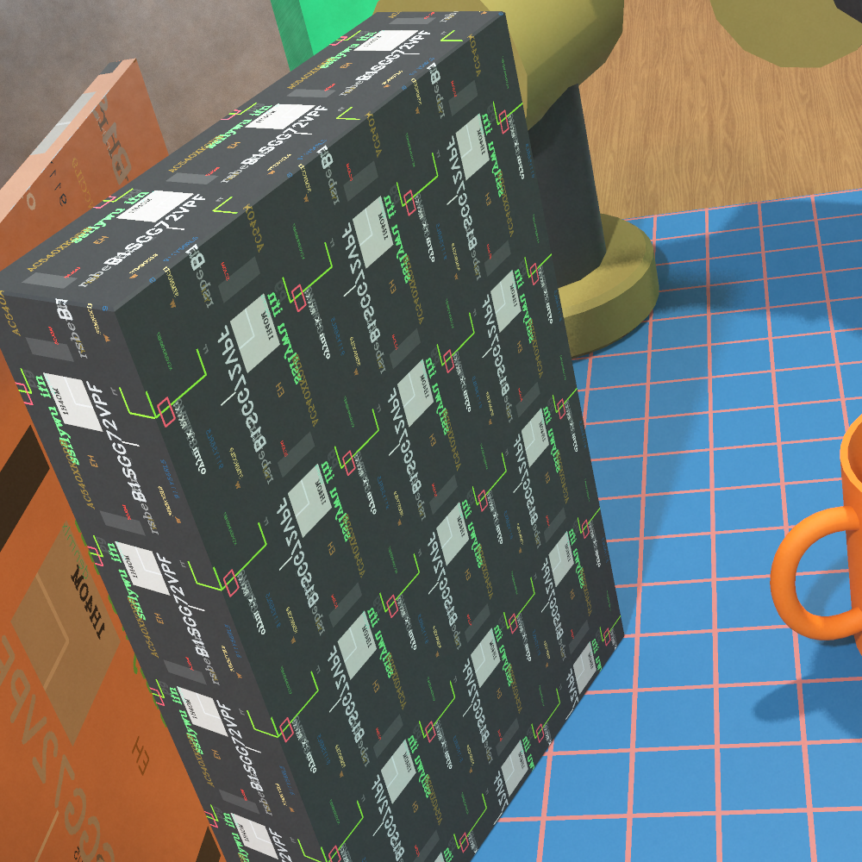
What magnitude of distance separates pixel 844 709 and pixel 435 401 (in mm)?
230

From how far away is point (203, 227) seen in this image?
0.410 metres

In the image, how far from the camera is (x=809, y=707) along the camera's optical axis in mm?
610

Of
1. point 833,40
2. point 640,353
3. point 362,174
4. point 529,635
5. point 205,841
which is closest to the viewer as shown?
point 362,174

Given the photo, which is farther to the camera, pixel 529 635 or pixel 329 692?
pixel 529 635

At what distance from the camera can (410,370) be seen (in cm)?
49.5

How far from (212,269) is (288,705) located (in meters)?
0.146

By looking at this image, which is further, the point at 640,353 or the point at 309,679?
the point at 640,353

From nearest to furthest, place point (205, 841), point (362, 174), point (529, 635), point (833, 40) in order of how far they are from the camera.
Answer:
point (362, 174)
point (529, 635)
point (833, 40)
point (205, 841)

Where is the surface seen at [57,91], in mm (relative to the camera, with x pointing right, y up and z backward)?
(-491, 445, -1927)

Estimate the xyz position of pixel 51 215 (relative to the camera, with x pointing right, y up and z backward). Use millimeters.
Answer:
(-224, 128, -867)

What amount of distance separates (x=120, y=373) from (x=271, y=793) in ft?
0.555

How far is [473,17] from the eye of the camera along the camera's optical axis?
1.671ft

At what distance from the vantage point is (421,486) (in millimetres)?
511

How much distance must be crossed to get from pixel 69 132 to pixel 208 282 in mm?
547

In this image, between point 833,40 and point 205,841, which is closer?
point 833,40

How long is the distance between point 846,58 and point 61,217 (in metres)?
2.144

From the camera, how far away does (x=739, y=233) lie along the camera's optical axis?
959 millimetres

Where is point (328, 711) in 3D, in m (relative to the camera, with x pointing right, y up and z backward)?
(-0.034, -0.093, -0.486)

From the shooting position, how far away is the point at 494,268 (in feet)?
1.734

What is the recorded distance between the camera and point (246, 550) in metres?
0.438

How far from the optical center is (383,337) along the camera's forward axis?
0.479 meters

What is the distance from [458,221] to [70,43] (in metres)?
1.520
